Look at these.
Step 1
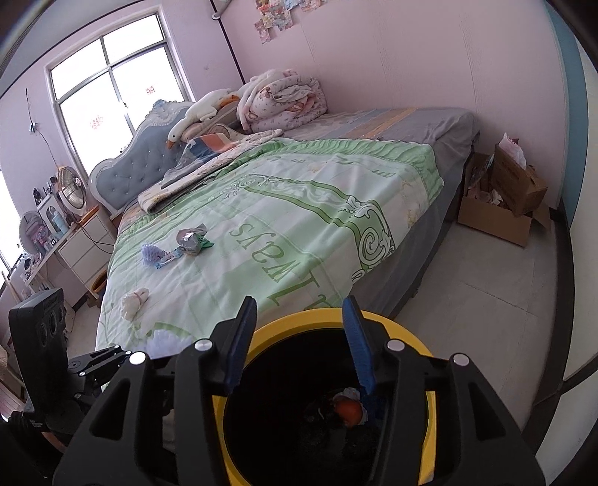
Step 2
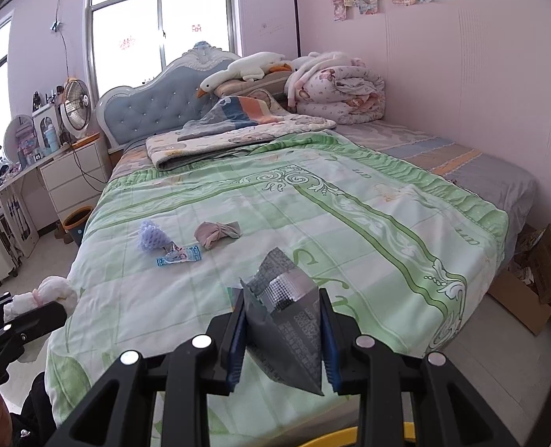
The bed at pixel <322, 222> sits 47 cm from the camera.
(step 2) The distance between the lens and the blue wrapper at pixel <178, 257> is 40 cm.
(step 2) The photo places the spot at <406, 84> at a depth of 130 cm.
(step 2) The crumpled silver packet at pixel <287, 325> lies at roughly 9 cm from the camera.
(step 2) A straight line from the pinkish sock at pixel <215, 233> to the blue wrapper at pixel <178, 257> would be 8 cm long.
